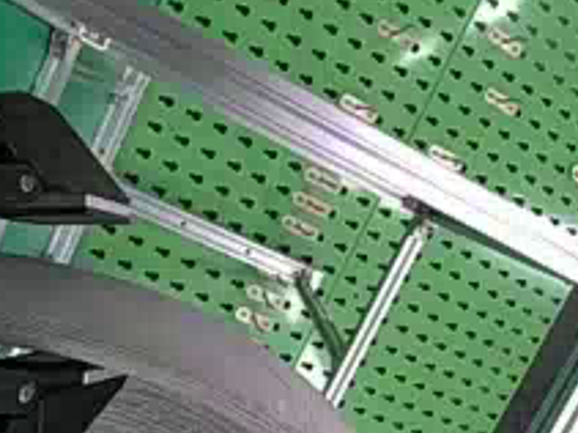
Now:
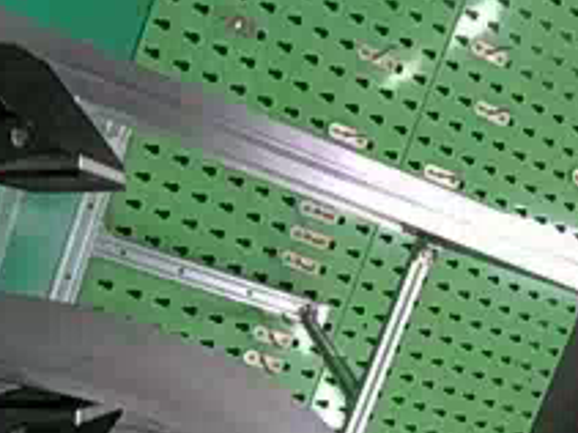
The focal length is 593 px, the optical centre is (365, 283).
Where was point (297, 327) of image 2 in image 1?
[290, 289]
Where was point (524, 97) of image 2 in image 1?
[534, 89]
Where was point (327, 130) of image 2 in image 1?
[339, 100]
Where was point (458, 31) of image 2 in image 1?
[477, 17]
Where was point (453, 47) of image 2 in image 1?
[470, 33]
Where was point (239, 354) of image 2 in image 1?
[232, 310]
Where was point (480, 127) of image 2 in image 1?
[488, 114]
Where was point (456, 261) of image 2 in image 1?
[450, 242]
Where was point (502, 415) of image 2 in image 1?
[478, 394]
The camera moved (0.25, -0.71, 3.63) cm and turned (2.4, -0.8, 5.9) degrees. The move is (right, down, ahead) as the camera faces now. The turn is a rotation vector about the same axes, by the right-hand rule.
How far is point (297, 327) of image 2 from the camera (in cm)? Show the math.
Match in image 1: (290, 289)
Lens distortion: small
With the camera's turn undone = (290, 289) rotated by (-2.4, 0.8, -5.9) degrees = (301, 321)
Parallax in y = 321 - 327 = -6 px, too small to triangulate
Estimated depth: about 111.9 cm
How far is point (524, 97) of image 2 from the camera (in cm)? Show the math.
Match in image 1: (534, 89)
Lens distortion: small
With the camera's turn undone = (534, 89) rotated by (-2.4, 0.8, -5.9) degrees = (521, 99)
Parallax in x = 521 - 524 = -3 px, too small to triangulate
Estimated depth: about 118.1 cm
